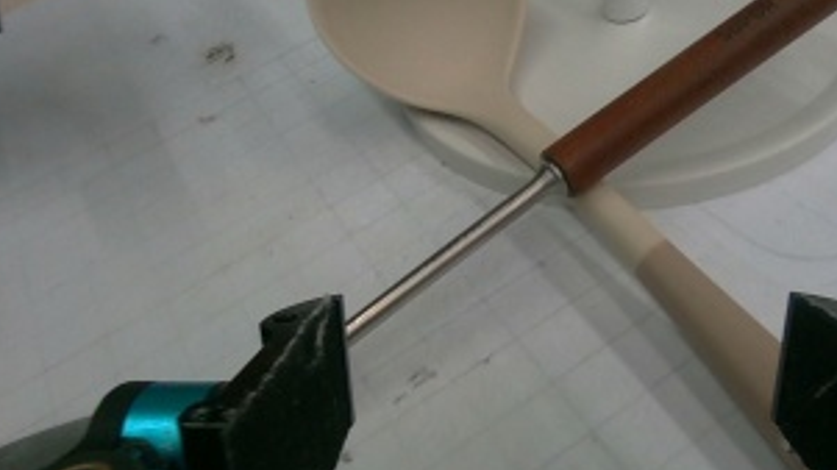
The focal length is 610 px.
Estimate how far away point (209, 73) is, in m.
0.31
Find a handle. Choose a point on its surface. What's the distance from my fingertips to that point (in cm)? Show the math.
Where the fingertips would meet: pixel (548, 343), depth ≈ 11.2 cm
Handle: pixel (691, 76), depth ≈ 18.3 cm
Forward = object depth - fingertip depth = 18.3 - 11.2 = 7.1 cm
Right of the fingertips ≈ 4.9 cm
Down from the fingertips ≈ -7.7 cm
Straight-line distance = √(forward² + right² + down²) = √(7.1² + 4.9² + (-7.7)²) = 11.6 cm
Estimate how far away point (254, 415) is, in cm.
7.2
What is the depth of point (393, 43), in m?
0.24
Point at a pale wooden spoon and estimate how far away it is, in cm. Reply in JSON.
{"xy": [421, 31], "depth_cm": 24.2}
